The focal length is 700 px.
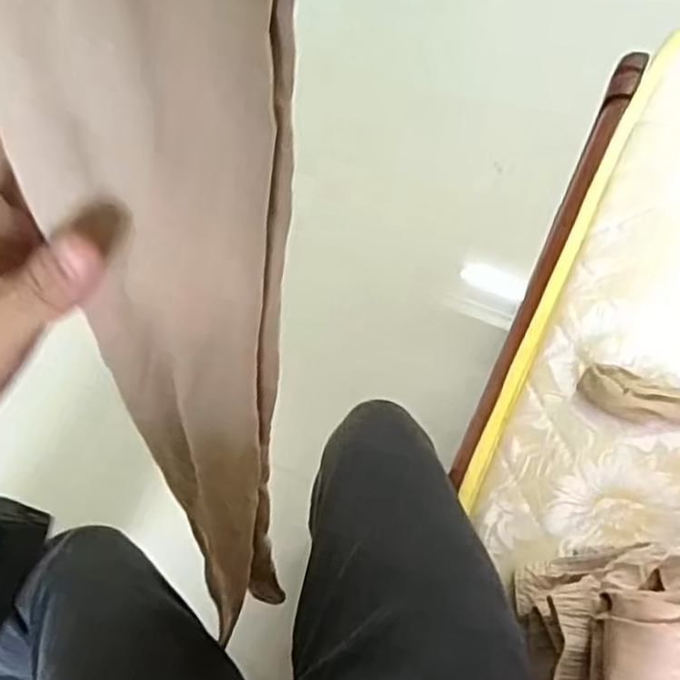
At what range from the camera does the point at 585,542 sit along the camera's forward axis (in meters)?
0.568

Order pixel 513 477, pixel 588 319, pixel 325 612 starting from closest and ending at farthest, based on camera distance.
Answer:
1. pixel 325 612
2. pixel 513 477
3. pixel 588 319

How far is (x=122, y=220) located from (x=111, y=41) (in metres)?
0.073

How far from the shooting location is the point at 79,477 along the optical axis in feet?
3.640

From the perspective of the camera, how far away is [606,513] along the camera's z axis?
1.908ft

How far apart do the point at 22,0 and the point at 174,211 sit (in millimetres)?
72

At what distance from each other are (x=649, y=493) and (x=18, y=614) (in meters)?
0.568

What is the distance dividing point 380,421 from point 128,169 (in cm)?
37.7

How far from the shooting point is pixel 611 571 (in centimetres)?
50.8

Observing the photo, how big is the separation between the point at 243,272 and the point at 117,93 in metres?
0.069

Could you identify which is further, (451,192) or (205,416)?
(451,192)

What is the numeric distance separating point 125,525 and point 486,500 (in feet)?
2.487

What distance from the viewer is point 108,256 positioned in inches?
11.46

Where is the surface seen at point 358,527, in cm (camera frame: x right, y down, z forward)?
(1.3, 14.5, 51.8)

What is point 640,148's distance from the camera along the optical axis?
799 millimetres

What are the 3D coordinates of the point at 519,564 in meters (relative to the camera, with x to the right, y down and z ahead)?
(0.148, 0.188, 0.554)

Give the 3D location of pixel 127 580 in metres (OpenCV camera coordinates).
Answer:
(-0.193, 0.219, 0.609)

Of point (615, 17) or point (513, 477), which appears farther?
point (615, 17)

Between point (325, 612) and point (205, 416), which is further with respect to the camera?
point (325, 612)

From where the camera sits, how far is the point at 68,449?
109.0 centimetres

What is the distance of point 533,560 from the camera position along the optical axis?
555 mm

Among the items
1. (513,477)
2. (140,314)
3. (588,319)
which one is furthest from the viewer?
(588,319)

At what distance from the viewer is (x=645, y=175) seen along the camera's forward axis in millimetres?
782
